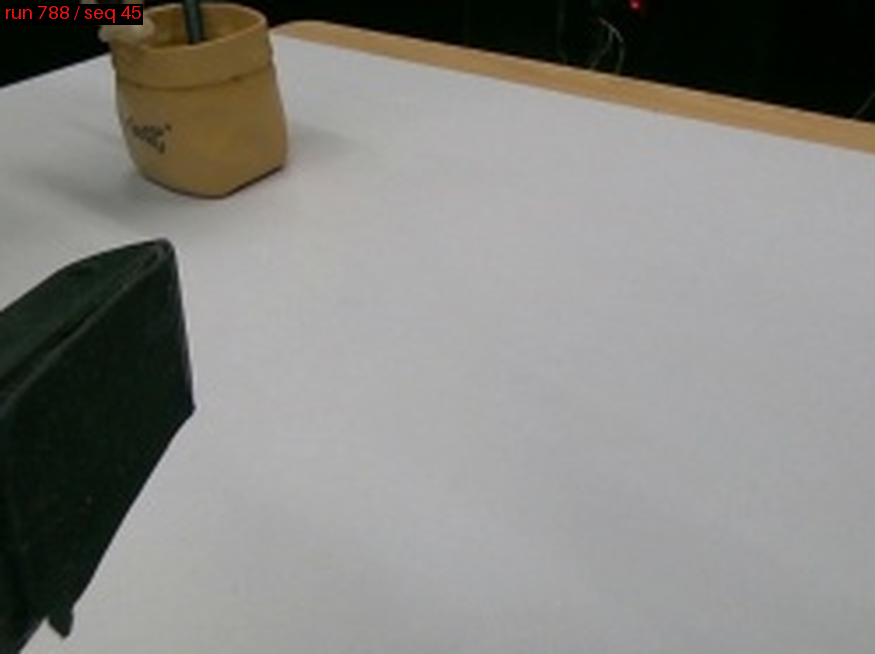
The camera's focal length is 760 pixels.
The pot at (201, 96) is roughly 0.075 m across.
